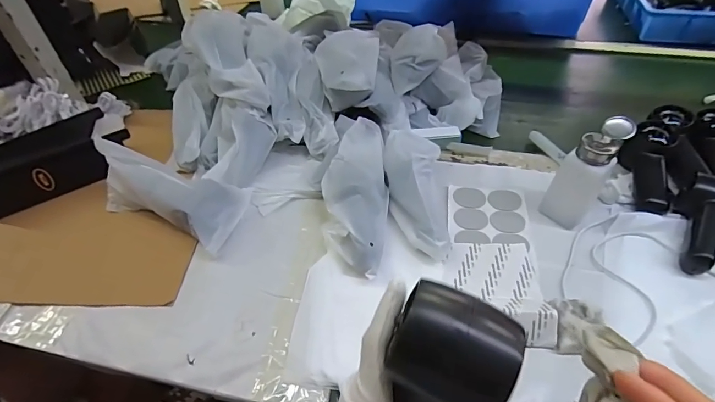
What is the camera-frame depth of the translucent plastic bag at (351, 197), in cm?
52.5
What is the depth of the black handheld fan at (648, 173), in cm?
55.9
